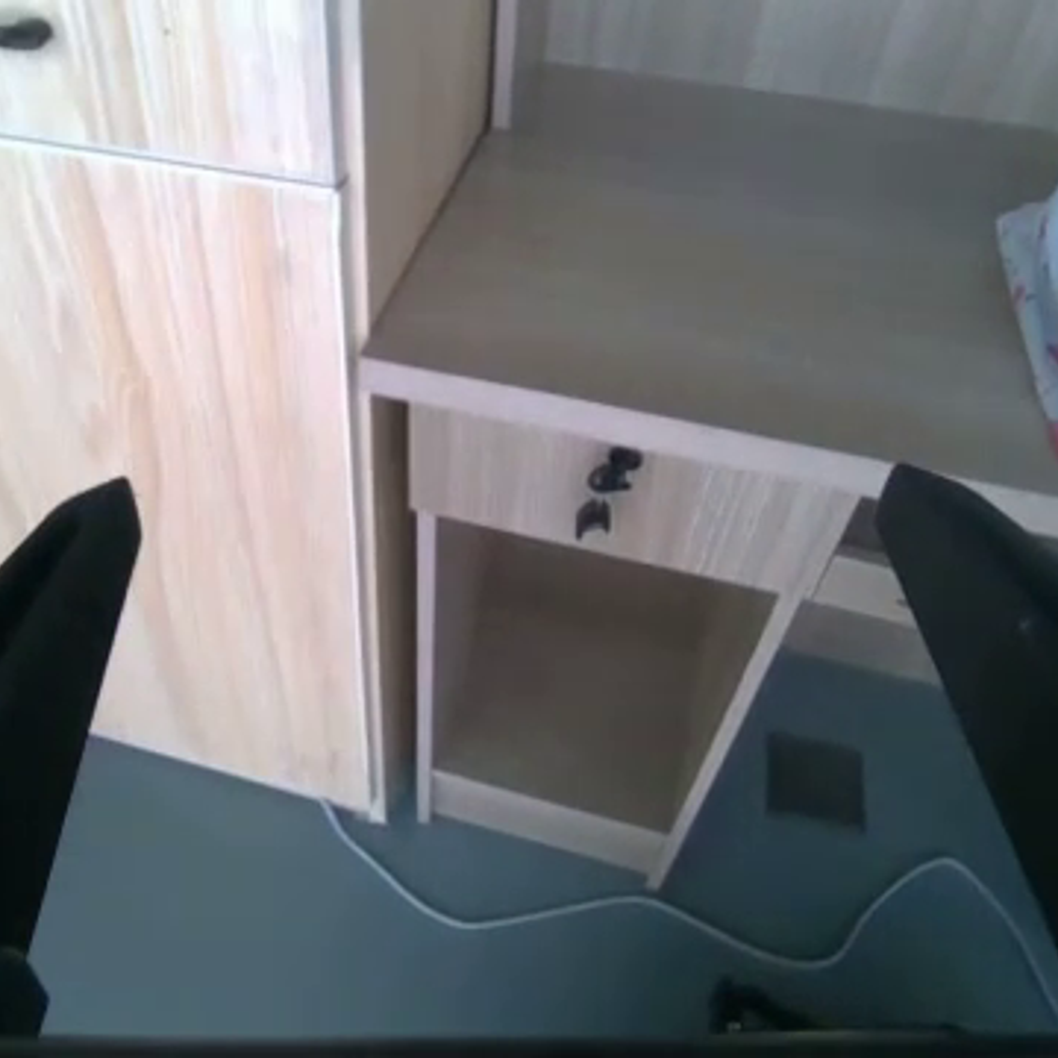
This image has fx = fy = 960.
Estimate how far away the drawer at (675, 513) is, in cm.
59.5
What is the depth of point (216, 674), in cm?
87.2
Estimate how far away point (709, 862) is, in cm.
101.5
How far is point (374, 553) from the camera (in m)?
0.702
